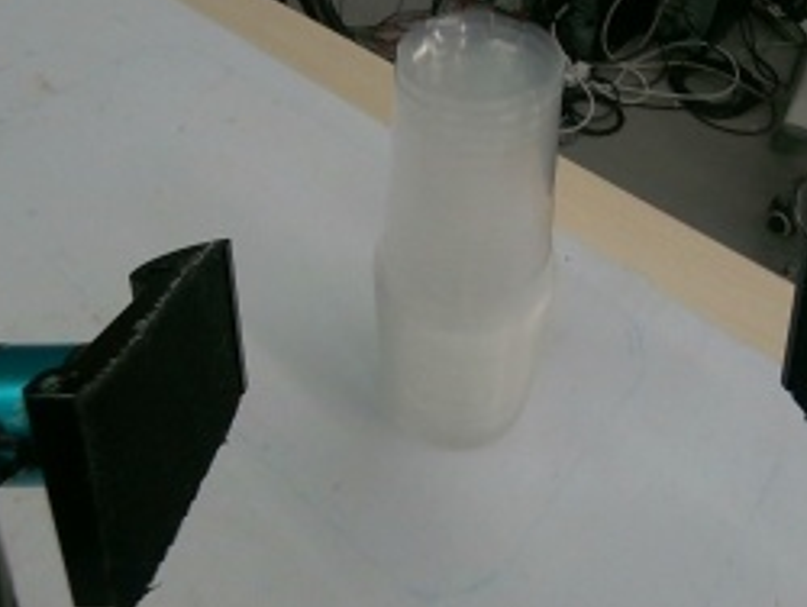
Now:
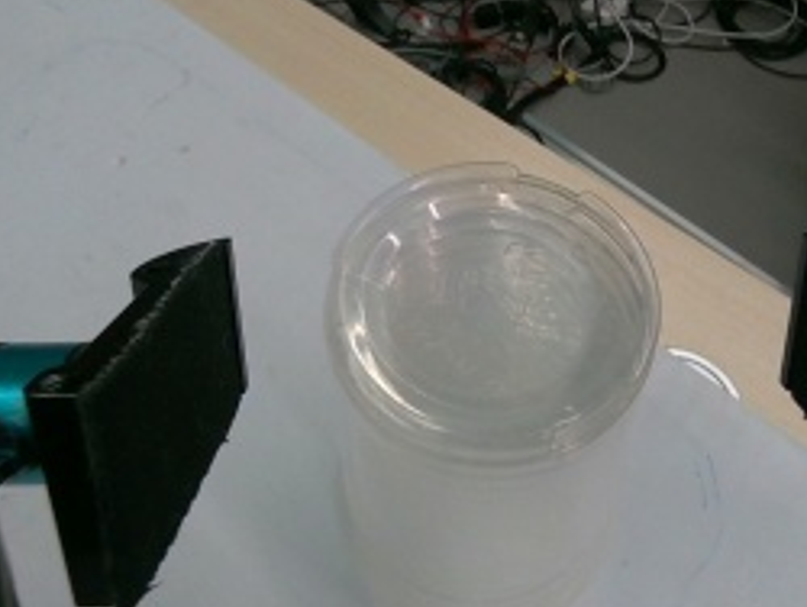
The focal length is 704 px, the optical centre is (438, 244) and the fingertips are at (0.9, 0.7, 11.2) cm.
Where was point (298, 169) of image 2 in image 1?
[322, 136]
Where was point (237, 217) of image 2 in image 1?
[276, 168]
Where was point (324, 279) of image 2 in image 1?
[347, 217]
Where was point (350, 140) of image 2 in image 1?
[362, 116]
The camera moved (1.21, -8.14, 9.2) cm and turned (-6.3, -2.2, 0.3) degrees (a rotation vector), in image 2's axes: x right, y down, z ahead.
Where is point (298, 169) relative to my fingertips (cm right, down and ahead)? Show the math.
In image 1: (322, 136)
Lens distortion: small
Corrected for the turn = (322, 136) rotated by (6.3, 2.2, -0.3) degrees = (346, 56)
Parallax in y = 56 − 169 = -113 px
Pixels from centre = 56 − 244 = -188 px
Depth = (focal length × move down − pixels from centre × move ahead) / parallax = (704 × (-8.14) − (-188) × 9.2) / (-113) = (-5730.56 − (-1729.6)) / (-113) = -4000.96 / (-113) = 35.4 cm
Right of the camera = (x − centre x) × depth / focal length = (298 − 438) × 35.4 / 704 = -7.0 cm
Down from the camera = (y − centre y) × depth / focal length = (169 − 244) × 35.4 / 704 = -3.8 cm
From the fingertips = (right, down, depth) − fingertips = (-7.0, -3.8, 35.4) − (0.9, 0.7, 11.2) = (-7.9, -4.5, 24.2) cm
Is that point where the fingertips would close? no
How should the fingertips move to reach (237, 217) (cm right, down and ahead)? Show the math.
In image 1: (276, 168)
Lens distortion: small
Corrected for the turn = (276, 168) rotated by (6.3, 2.2, -0.3) degrees = (301, 90)
Parallax in y = 90 − 217 = -127 px
Pixels from centre = 90 − 244 = -154 px
Depth = (focal length × move down − pixels from centre × move ahead) / parallax = (704 × (-8.14) − (-154) × 9.2) / (-127) = (-5730.56 − (-1416.8)) / (-127) = -4313.76 / (-127) = 34.0 cm
Right of the camera = (x − centre x) × depth / focal length = (237 − 438) × 34.0 / 704 = -9.7 cm
Down from the camera = (y − centre y) × depth / focal length = (217 − 244) × 34.0 / 704 = -1.3 cm
From the fingertips = (right, down, depth) − fingertips = (-9.7, -1.3, 34.0) − (0.9, 0.7, 11.2) = (-10.6, -2.0, 22.8) cm
Is that point where the fingertips would close? no
